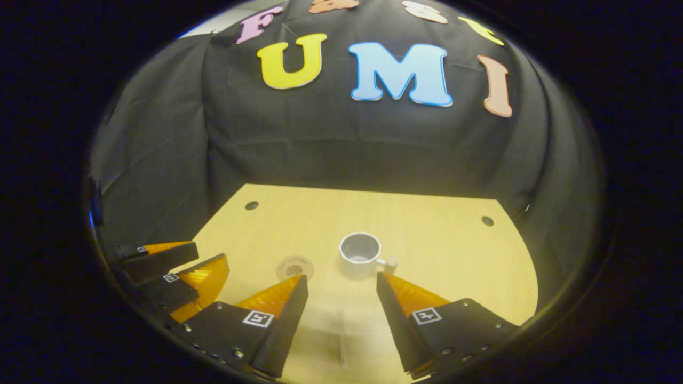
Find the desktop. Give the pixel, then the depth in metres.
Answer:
(426,229), 0.458 metres

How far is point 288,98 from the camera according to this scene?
565 mm

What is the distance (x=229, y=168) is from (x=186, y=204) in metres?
0.441

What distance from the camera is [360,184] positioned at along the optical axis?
717 millimetres

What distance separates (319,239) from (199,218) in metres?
0.989

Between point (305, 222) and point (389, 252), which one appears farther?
point (305, 222)

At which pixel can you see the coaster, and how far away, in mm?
[294,267], 390 mm

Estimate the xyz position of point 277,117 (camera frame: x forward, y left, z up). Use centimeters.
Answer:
(63.0, 25.2, 44.3)

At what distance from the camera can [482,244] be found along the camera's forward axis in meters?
0.368

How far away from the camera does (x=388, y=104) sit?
0.490 metres

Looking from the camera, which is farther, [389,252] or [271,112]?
[271,112]

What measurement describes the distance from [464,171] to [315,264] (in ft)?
2.191

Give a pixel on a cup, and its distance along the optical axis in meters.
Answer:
(359, 257), 0.381 meters

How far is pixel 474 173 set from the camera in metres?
0.549

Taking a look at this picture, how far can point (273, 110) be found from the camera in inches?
24.17

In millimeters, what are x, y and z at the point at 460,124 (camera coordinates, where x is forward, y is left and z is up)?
(448, -444, 344)

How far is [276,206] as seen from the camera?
23.23 inches

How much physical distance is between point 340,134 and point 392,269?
1.817 feet

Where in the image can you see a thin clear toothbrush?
[341, 336]

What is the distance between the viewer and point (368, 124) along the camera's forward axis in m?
0.559
